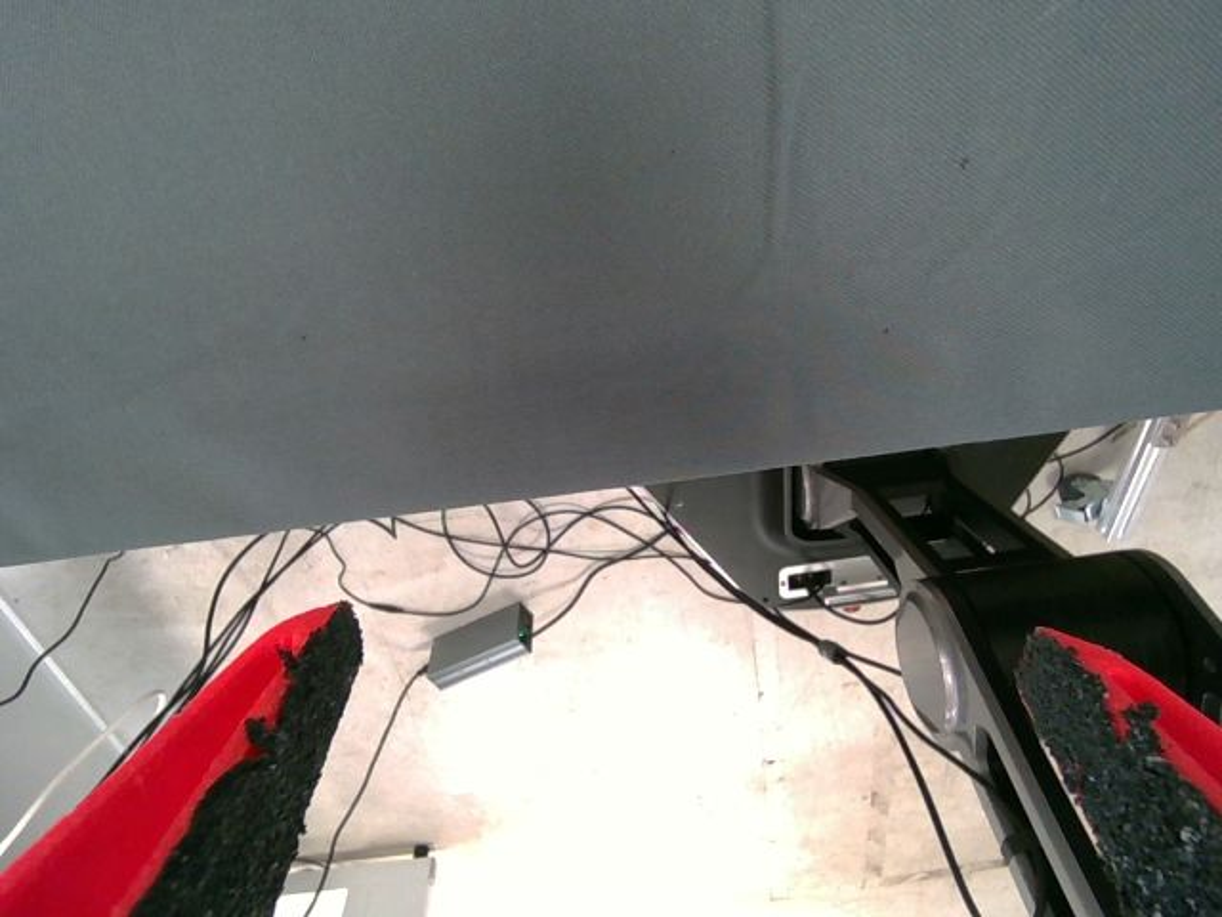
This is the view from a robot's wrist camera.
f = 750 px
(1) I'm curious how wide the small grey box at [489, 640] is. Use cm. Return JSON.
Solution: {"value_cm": 9.4}
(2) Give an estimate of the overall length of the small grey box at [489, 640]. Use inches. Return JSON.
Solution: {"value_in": 8.6}
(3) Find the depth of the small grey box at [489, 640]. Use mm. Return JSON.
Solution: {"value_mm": 1391}
